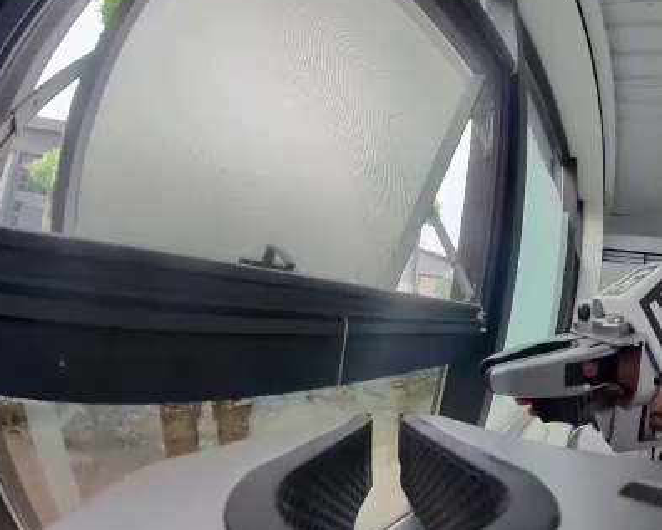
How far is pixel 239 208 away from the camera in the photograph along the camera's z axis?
20.29 inches

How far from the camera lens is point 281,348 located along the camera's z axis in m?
0.247

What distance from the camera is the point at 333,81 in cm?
49.9

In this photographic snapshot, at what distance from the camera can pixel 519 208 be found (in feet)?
1.725

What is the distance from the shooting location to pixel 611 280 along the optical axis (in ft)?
5.516

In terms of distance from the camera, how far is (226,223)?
1.684 ft

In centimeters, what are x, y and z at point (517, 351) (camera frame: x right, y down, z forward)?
(17.5, 8.1, 18.8)

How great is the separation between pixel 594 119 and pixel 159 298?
2447 millimetres

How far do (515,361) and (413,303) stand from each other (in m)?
0.207

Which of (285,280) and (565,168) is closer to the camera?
(285,280)

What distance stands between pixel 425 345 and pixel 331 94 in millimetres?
546

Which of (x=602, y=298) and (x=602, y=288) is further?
(x=602, y=288)

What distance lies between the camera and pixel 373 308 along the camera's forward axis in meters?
0.311

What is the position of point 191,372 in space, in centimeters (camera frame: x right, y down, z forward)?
(-12.5, 8.9, 20.3)

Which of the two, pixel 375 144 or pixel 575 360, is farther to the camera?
pixel 375 144

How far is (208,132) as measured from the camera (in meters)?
0.440

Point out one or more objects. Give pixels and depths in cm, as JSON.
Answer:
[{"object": "bar", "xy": [191, 308], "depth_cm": 20.2}]

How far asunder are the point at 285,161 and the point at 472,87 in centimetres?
62.3
